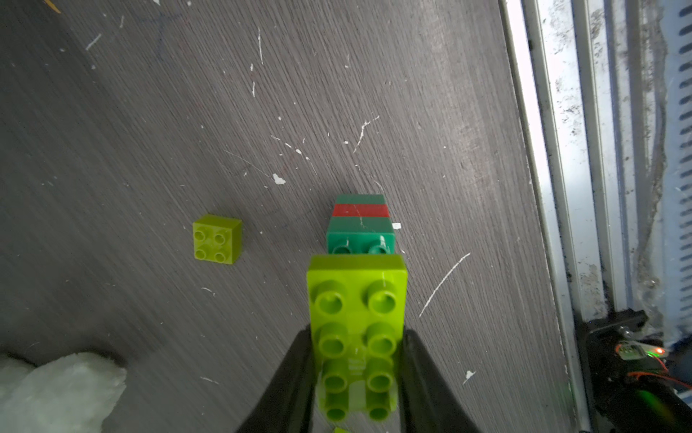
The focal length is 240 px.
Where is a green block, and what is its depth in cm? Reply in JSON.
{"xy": [217, 232], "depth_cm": 19.5}
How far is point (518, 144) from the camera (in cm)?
18.9
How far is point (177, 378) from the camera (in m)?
0.27
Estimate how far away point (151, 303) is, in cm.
24.3
